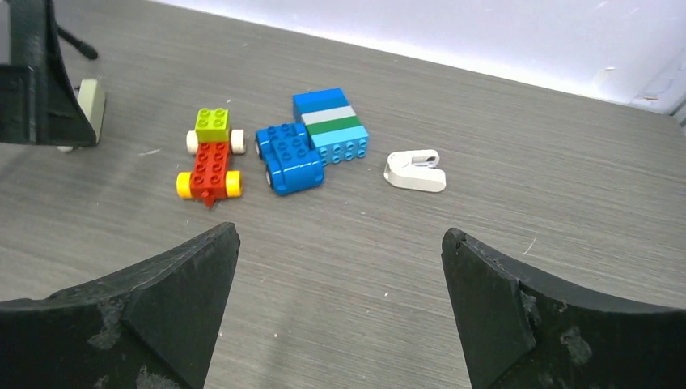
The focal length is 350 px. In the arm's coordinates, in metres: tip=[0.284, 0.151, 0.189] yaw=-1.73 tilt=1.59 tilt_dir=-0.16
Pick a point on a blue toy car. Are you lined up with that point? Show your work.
Blue toy car: at (291, 158)
Going straight down, the gripper lands at: (330, 357)
Gap right in the image ≈ -0.046 m
Gap up in the image ≈ 0.181 m
Image right, in the arm's axes = (cos(yaw), sin(yaw)) = (cos(-1.73), sin(-1.73)) = (-0.159, -0.987)
Image up, in the arm's axes = (-sin(yaw), cos(yaw)) = (0.987, -0.159)
Move = gap right × image right + gap up × image up = -0.046 × (-0.159, -0.987) + 0.181 × (0.987, -0.159) = (0.186, 0.017) m
Goal = tip + move = (0.284, 0.151) + (0.186, 0.017) = (0.470, 0.168) m
Distance to move = √(0.186² + 0.017²) = 0.187 m
Lined up (within 0.02 m)? 0.187 ≥ 0.02, so no
